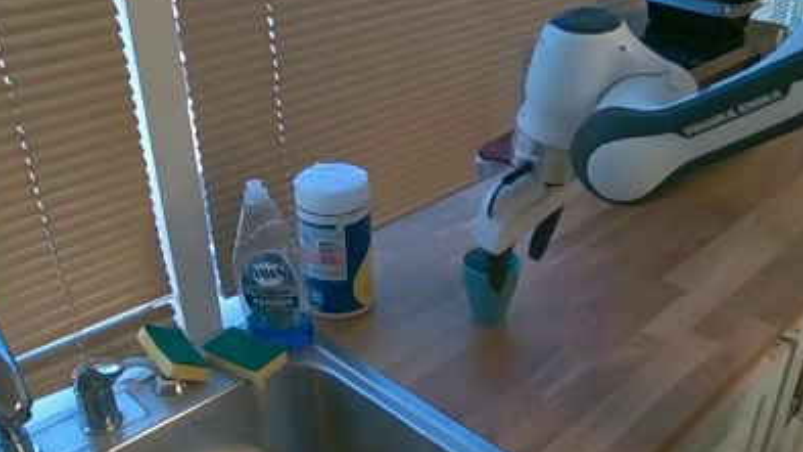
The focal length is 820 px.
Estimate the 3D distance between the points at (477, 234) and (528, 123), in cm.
13.3
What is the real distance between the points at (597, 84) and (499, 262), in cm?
25.1
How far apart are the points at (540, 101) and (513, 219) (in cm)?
13.6
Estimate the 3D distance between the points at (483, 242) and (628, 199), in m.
0.194
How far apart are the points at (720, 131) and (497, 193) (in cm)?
24.1
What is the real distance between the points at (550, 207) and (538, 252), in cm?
10.6
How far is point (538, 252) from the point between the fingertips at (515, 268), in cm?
4.1
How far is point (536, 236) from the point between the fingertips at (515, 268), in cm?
5.0
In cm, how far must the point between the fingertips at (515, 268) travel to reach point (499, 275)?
6.0
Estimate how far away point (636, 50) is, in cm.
80.5
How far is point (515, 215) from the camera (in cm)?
91.2
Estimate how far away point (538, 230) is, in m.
1.046
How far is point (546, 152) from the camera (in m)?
0.873
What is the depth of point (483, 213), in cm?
89.9
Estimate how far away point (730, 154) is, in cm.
71.9
